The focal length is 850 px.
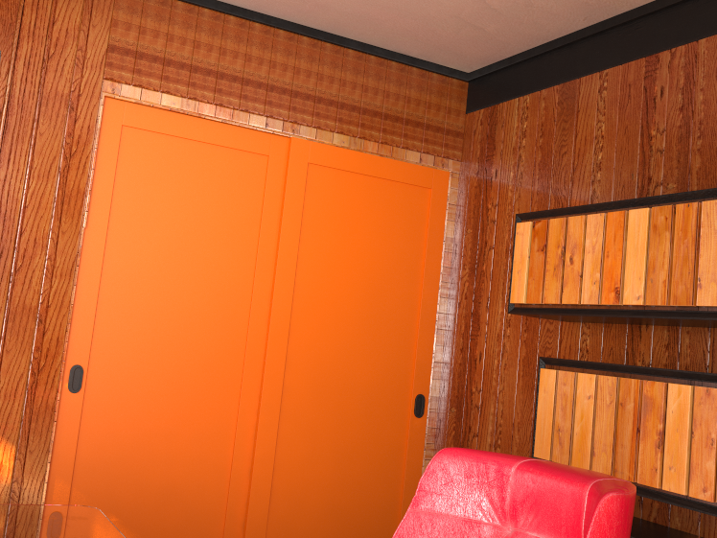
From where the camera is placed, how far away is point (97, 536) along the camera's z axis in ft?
6.92

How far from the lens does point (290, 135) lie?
3806mm

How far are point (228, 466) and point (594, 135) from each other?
2.06 metres

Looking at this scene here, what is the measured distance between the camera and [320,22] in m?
3.76

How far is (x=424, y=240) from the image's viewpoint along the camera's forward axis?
4.15 m

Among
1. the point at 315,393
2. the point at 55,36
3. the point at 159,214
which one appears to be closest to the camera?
the point at 55,36

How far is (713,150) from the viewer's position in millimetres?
2930

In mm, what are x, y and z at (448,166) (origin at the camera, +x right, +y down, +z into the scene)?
(443, -508, 4212)

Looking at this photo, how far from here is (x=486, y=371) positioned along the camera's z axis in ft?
12.6

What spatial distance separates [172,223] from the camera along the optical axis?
357 cm

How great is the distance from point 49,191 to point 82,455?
1.05 metres

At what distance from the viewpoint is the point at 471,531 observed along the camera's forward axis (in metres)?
2.00

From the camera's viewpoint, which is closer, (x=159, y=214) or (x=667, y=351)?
(x=667, y=351)

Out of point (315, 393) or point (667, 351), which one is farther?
point (315, 393)

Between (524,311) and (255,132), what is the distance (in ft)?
4.67

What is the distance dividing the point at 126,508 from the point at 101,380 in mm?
532

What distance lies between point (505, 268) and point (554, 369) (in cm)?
86

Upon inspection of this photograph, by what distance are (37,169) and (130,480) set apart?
1307mm

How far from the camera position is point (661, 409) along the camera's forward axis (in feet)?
8.49

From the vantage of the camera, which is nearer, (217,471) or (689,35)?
(689,35)

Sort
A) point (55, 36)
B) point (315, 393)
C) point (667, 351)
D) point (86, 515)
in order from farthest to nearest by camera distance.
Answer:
1. point (315, 393)
2. point (55, 36)
3. point (667, 351)
4. point (86, 515)

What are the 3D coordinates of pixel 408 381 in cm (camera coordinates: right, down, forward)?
(24, 53, 408)

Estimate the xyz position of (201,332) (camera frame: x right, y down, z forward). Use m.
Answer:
(-0.67, 0.27, 3.62)
